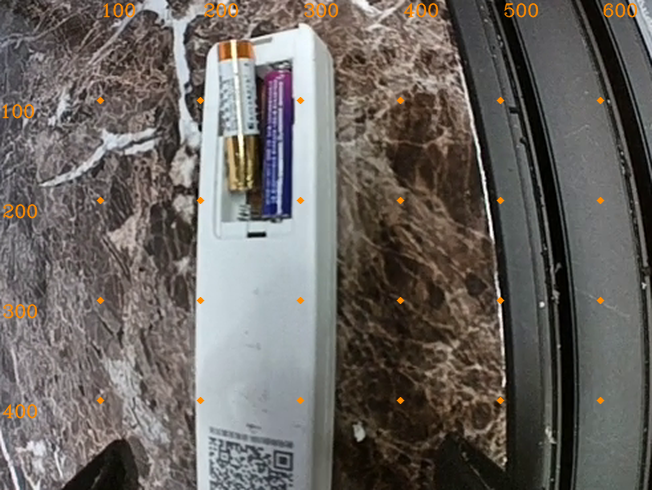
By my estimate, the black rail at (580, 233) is 11.0 centimeters from the camera.
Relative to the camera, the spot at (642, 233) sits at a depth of 10.4 centimeters.
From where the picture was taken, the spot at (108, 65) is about 17.1 centimeters away.
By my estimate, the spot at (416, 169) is 12.6 centimeters from the camera.
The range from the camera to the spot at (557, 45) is 11.4 centimeters.
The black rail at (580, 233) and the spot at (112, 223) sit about 15.8 centimeters from each other.
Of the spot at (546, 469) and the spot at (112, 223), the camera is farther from the spot at (112, 223).
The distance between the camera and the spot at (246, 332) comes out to 11.5 centimeters.
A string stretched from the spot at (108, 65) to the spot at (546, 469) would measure 21.9 centimeters.
